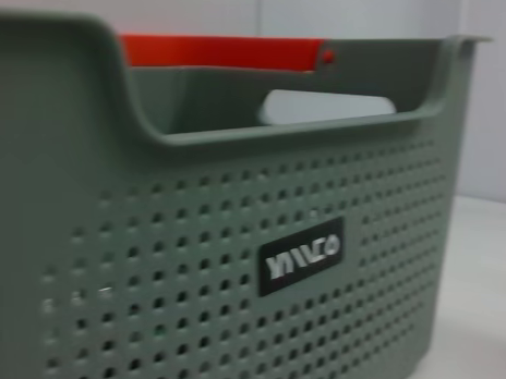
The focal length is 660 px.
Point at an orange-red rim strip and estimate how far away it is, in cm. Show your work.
Pixel: (224, 50)
Opposite edges: (221, 36), (221, 67)
Apparent span = 67 − 36 = 31 px
Real span ≈ 2.3 cm
Depth = focal length × real span ÷ apparent span = 660 × 2.3 ÷ 31 = 49.0 cm
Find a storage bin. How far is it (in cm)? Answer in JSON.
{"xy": [181, 319], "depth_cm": 23.7}
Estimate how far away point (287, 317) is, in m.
0.277
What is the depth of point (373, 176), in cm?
30.3
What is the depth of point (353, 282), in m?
0.309
